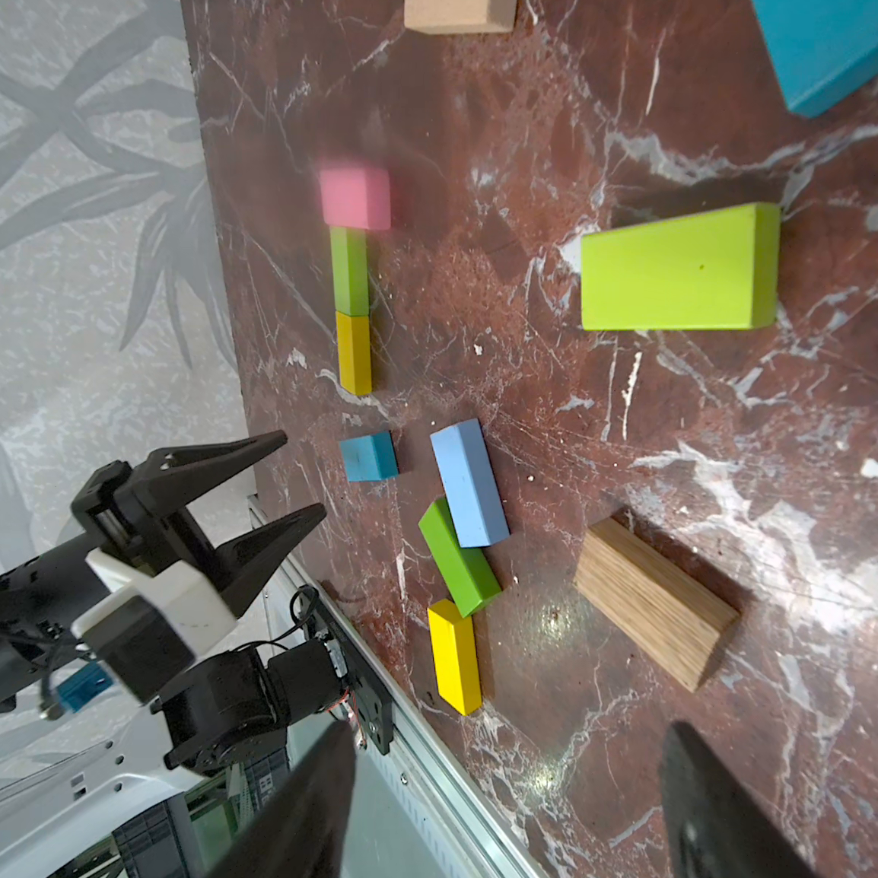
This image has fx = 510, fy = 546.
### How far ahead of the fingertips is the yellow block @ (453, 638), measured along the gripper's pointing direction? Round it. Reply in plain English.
Still 17 centimeters.

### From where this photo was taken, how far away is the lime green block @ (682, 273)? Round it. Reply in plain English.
I'd estimate 15 centimeters.

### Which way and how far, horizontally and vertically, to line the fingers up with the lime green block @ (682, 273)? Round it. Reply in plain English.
Needs 5 centimeters to the right and 6 centimeters up to point at the lime green block @ (682, 273).

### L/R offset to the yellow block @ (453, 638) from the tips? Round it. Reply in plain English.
Looks like 3 centimeters to the left.

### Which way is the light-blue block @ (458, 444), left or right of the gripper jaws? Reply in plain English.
Left.

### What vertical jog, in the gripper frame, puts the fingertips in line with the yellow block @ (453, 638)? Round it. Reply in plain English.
The up/down offset of the yellow block @ (453, 638) from the tool axis, in the gripper frame, is 15 centimeters down.

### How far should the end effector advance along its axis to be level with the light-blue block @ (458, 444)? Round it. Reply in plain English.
Approximately 17 centimeters.

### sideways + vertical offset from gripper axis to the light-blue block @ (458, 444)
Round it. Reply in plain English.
The alignment correction needed for the light-blue block @ (458, 444) in the tool frame is 3 centimeters to the left and 3 centimeters down.

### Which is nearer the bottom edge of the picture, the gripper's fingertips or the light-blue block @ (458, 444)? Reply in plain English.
The gripper's fingertips are closer to the bottom edge than the light-blue block @ (458, 444).

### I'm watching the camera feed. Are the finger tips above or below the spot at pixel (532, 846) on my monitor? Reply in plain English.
In the photo, the finger tips are above the spot at pixel (532, 846).

